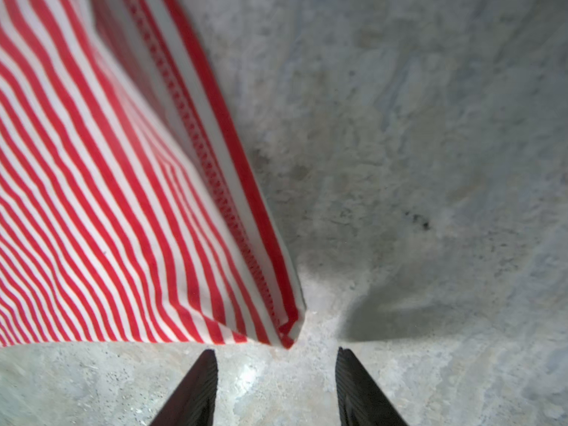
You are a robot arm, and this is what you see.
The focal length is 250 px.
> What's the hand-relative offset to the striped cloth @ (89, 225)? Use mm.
left by 79, then up by 36, then forward by 36
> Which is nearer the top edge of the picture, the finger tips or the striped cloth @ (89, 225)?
the striped cloth @ (89, 225)
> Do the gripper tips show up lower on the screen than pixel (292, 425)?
no
